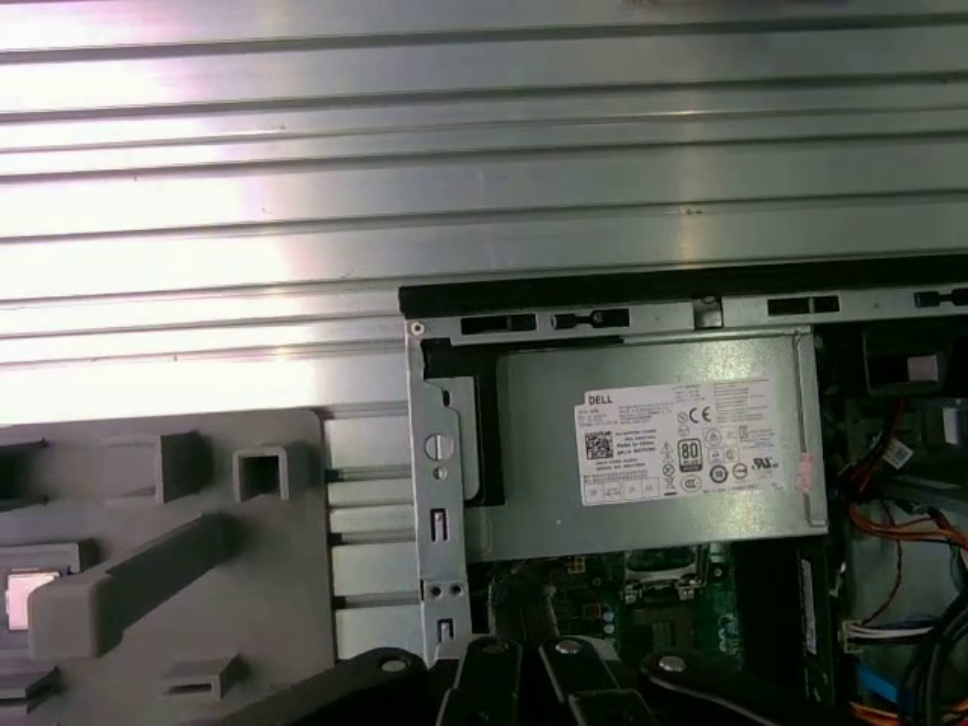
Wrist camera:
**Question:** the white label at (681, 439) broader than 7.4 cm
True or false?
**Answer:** false

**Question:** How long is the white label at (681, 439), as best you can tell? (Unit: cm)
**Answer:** 7.6 cm

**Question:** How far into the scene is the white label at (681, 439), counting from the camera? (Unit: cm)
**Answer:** 22.4 cm

